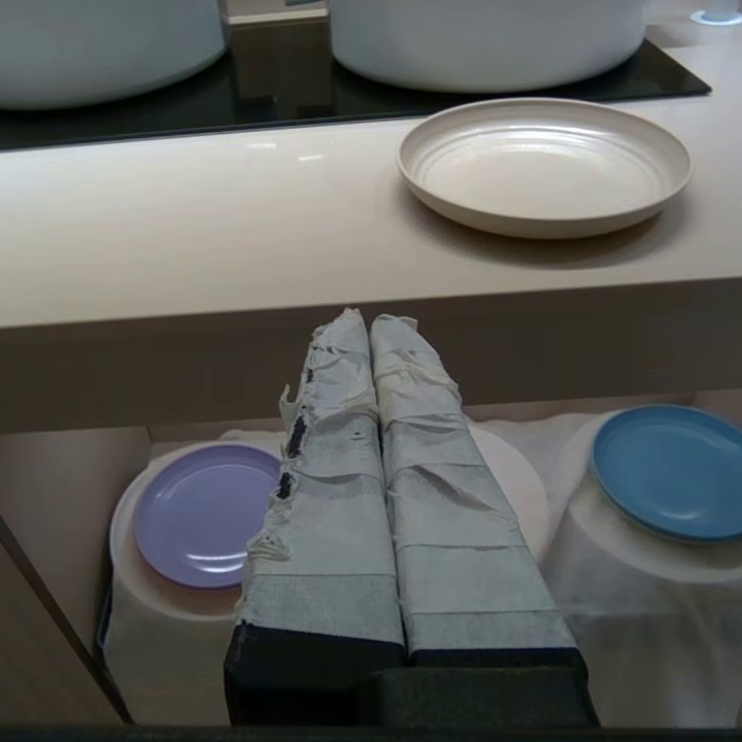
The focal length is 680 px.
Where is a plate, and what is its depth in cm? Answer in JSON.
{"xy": [546, 168], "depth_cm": 51.3}
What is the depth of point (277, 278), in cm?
42.9
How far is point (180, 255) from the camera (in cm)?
46.1
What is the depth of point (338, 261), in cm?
43.8
